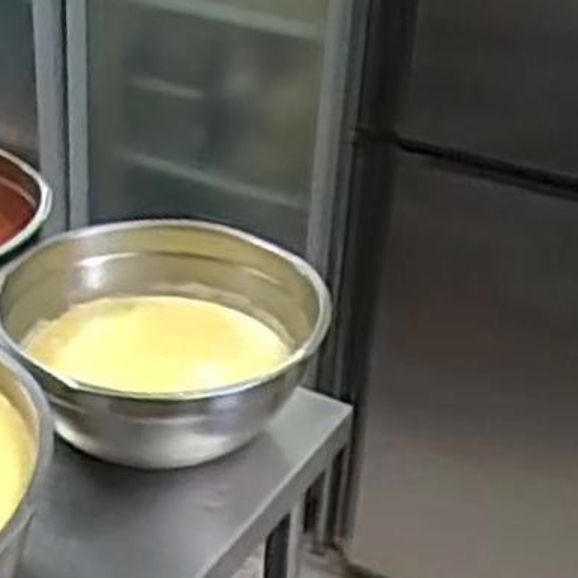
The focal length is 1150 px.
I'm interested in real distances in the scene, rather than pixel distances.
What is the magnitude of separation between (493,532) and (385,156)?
633 mm

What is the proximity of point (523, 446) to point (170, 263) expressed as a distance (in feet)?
2.642

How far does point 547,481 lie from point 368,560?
0.327 metres

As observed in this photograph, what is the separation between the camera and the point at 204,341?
3.680 feet

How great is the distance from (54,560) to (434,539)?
1.064 meters

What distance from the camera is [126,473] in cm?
98.2

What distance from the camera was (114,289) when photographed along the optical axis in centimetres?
113.8

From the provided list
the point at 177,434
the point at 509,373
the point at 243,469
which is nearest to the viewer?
the point at 177,434

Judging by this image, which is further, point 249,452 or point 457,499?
point 457,499

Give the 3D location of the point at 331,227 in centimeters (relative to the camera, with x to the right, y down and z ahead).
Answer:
(6.0, -9.1, 170.2)

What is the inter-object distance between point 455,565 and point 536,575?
123 millimetres

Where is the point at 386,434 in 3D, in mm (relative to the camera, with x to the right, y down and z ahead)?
(148, 223, 1788)

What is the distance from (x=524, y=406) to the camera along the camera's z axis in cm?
171.2

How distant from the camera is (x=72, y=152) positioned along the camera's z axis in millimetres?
2073

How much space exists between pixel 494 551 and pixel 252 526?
0.944m

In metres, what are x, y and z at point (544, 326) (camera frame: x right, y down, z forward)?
(0.342, 0.050, 1.588)

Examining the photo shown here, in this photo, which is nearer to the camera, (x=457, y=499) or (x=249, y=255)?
(x=249, y=255)

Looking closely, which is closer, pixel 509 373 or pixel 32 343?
pixel 32 343

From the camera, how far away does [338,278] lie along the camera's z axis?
5.631ft

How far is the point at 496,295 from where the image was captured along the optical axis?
5.283ft

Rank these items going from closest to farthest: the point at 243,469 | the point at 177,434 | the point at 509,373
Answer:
1. the point at 177,434
2. the point at 243,469
3. the point at 509,373

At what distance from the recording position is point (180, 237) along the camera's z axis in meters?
1.125

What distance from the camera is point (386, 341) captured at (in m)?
1.740
